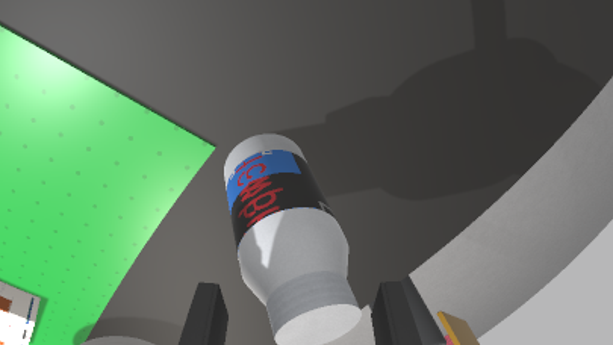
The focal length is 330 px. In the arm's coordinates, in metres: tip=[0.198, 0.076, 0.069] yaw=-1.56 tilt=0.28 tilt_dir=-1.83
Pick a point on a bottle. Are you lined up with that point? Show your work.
Bottle: pixel (289, 242)
Where the gripper would land: (284, 255)
Offset right in the picture ~ -0.001 m
Offset up in the picture ~ 0.023 m
Picture right, in the arm's axes = (cos(yaw), sin(yaw)) = (cos(-1.56), sin(-1.56)) = (0.011, -1.000)
Picture up, in the arm's axes = (-sin(yaw), cos(yaw)) = (1.000, 0.011)
Move = offset right * picture right + offset up * picture up = -0.001 * (0.011, -1.000) + 0.023 * (1.000, 0.011) = (0.023, 0.001) m
Target = tip + move = (0.198, 0.076) + (0.023, 0.001) = (0.221, 0.077) m
Length of the move = sqrt(0.023**2 + 0.001**2) = 0.023 m
Lined up (within 0.02 m)? 0.023 >= 0.02, so no
